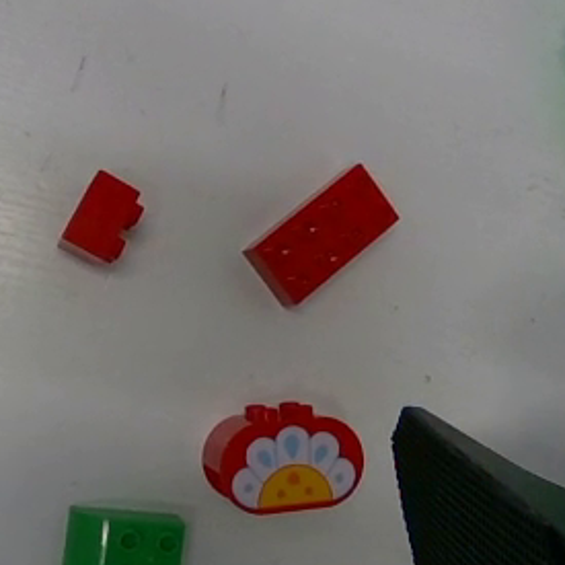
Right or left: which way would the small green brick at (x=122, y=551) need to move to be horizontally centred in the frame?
Right
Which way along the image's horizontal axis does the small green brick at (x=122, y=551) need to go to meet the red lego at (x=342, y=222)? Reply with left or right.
Right
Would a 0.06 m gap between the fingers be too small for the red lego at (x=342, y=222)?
No
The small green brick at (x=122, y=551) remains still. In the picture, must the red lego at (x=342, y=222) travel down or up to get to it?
Down
